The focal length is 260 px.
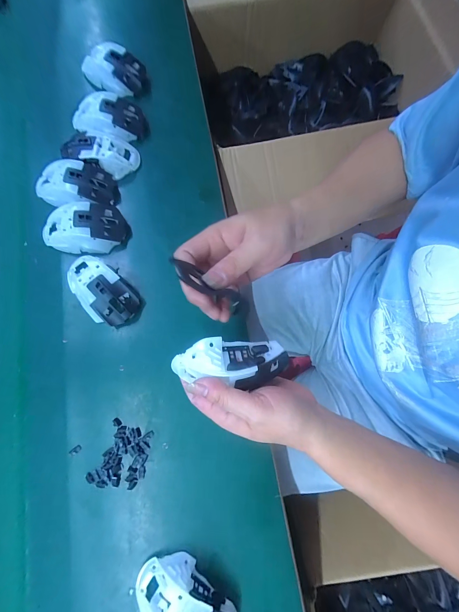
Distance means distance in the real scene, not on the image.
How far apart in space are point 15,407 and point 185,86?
1.914ft

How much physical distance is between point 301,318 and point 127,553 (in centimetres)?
38.3

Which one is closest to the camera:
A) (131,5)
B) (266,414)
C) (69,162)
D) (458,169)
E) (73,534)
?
(266,414)

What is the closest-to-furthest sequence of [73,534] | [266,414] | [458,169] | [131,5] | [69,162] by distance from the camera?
1. [266,414]
2. [458,169]
3. [73,534]
4. [69,162]
5. [131,5]

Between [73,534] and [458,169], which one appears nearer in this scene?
[458,169]

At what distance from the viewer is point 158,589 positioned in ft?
0.915

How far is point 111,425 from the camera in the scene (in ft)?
1.079

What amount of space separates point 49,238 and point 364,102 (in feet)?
2.452

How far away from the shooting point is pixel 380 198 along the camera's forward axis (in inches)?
12.34

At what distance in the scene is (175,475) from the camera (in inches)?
12.64

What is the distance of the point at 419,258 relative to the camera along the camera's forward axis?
27.5 centimetres

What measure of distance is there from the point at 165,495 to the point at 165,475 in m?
0.022

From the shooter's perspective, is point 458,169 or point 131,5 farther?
point 131,5

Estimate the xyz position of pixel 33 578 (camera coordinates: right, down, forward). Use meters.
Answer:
(-0.222, 0.308, 0.293)

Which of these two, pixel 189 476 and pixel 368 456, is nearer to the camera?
pixel 368 456

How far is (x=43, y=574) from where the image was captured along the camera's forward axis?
29.3cm

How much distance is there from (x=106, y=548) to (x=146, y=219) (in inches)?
16.83

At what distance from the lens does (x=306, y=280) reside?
441 mm

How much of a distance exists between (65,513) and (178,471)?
5.39 inches

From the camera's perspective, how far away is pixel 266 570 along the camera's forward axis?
0.304 m

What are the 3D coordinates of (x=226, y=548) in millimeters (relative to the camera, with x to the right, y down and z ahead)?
(-4, 289, 309)

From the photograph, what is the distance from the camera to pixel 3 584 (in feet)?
0.963

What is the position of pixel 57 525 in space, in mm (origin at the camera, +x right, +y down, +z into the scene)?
(-202, 257, 304)
